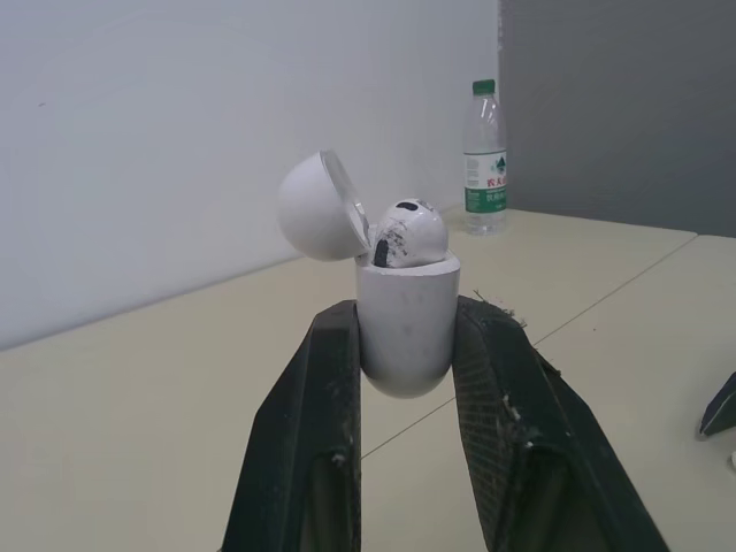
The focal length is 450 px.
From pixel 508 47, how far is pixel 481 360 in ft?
3.27

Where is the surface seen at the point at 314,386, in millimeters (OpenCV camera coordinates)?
(-9, 17, 68)

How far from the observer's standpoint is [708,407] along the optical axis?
0.920 feet

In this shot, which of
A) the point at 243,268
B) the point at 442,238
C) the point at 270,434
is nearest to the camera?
the point at 270,434

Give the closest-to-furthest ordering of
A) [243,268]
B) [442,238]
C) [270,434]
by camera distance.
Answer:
[270,434]
[442,238]
[243,268]

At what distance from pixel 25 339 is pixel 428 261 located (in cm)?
62.4

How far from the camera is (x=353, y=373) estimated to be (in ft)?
0.23

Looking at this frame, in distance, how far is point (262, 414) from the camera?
0.07 meters

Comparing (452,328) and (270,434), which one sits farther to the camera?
(452,328)

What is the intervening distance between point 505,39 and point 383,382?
39.36 inches

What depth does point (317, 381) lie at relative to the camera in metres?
0.07

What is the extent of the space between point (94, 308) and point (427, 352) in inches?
24.01

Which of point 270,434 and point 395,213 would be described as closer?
point 270,434

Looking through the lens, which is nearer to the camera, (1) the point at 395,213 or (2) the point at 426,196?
(1) the point at 395,213

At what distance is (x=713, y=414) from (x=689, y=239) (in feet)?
1.42

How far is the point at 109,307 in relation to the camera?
0.58m

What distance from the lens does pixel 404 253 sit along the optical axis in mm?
83

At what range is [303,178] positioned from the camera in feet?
0.27

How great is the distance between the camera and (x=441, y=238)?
0.09 metres

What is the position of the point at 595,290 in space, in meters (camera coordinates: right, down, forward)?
(0.241, 0.016, 0.491)

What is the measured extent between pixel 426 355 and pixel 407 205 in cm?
2.9

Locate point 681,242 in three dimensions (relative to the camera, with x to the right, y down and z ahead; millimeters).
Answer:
(415, -46, 606)

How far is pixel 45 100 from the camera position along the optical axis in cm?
50.4
